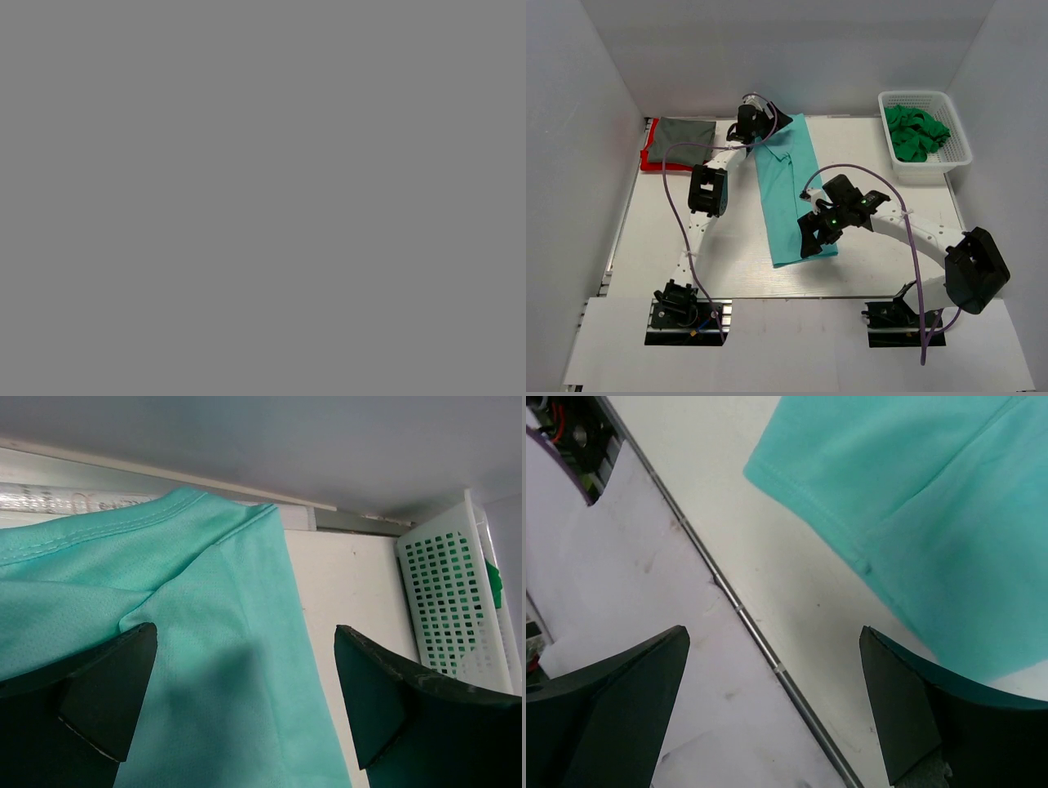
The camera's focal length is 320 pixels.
**Question:** From the viewpoint of this shot, is the basket at (444, 600) under 300 mm away? True or false?
**Answer:** False

**Question:** From the viewpoint of this shot, is the spot at (109, 541) under 200 mm away? True or false?
**Answer:** True

**Question:** From the viewpoint of this shot, is the spot at (326, 549) under 690 mm away? True or false?
**Answer:** True

**Question:** From the viewpoint of this shot, is the spot at (499, 673) under 200 mm away? True or false?
**Answer:** False

